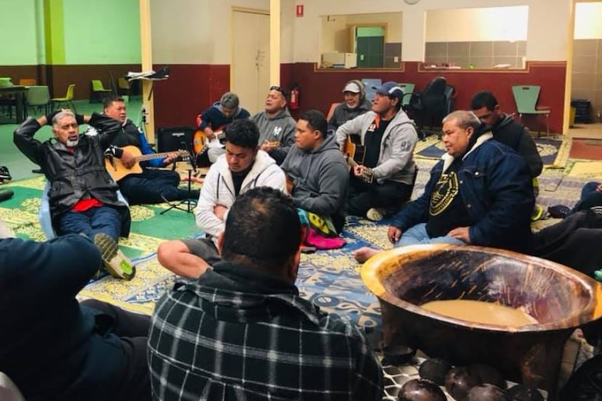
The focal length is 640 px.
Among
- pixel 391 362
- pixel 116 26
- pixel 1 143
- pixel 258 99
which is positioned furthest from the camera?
pixel 116 26

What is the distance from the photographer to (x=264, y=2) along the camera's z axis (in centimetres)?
1105

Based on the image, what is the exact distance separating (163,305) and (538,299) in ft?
5.79

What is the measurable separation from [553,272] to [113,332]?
69.4 inches

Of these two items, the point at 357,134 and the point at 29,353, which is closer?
the point at 29,353

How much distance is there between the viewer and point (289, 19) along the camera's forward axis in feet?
39.0

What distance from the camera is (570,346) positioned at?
9.35ft

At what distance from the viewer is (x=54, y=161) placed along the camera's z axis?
4493 mm

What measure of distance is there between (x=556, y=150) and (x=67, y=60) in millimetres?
9666

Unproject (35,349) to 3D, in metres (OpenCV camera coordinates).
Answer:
(-0.73, 0.41, 1.76)

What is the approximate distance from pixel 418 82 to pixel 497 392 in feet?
31.6

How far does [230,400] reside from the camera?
1.44 m

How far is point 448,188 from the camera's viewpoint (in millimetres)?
3630

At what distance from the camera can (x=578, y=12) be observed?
10.5m

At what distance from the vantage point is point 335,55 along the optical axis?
12111 mm

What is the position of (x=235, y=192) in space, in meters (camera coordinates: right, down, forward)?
(-0.39, -0.05, 3.82)

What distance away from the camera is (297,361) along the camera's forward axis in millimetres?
1435

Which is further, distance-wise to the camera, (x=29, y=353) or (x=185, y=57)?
(x=185, y=57)

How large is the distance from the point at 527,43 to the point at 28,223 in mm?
8368

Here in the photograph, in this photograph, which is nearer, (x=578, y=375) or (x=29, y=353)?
(x=29, y=353)

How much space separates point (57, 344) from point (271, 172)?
2.11 metres

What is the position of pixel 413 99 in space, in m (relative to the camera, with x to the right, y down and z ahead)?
(1.92, -1.73, 10.99)

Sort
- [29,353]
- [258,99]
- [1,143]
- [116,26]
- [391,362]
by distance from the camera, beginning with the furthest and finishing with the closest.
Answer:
1. [116,26]
2. [258,99]
3. [1,143]
4. [391,362]
5. [29,353]
